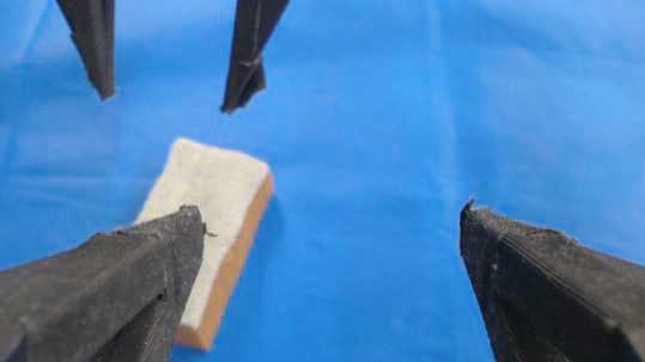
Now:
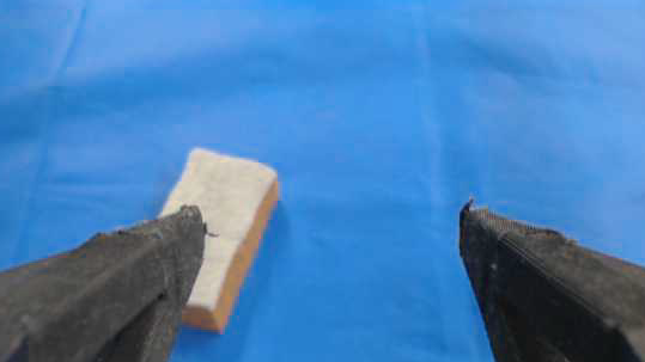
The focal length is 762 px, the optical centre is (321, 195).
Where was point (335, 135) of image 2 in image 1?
[334, 122]
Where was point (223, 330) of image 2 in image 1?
[210, 345]
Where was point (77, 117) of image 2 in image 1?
[48, 103]
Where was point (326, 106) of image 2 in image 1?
[324, 89]
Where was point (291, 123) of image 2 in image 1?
[285, 108]
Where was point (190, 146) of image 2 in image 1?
[173, 136]
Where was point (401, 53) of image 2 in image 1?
[407, 28]
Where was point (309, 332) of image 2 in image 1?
[306, 348]
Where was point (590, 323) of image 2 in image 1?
on the gripper
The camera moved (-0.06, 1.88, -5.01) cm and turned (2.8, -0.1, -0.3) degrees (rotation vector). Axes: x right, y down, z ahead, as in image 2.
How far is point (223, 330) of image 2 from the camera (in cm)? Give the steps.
Match in image 1: (210, 345)
Lens distortion: small
With the camera's turn undone = (210, 345) rotated by (-2.8, 0.1, 0.3) degrees = (209, 383)
Parallax in y = 383 - 330 = 53 px
Pixels from centre = 383 - 195 = 188 px
Depth = (focal length · move down - pixels from centre · move ahead) / parallax = (762 · 1.88 - 188 · (-5.01)) / 53 = (1432.56 - (-941.88)) / 53 = 2374.44 / 53 = 44.8 cm
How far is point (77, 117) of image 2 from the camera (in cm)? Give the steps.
Match in image 1: (48, 103)
Lens distortion: small
With the camera's turn undone = (48, 103) rotated by (-2.8, 0.1, 0.3) degrees = (51, 139)
Parallax in x = 51 - 77 = -26 px
Pixels from centre = 51 - 321 = -270 px
Depth = (focal length · move right - pixels from centre · move ahead) / parallax = (762 · (-0.06) - (-270) · (-5.01)) / (-26) = (-45.72 - 1352.7) / (-26) = -1398.42 / (-26) = 53.8 cm
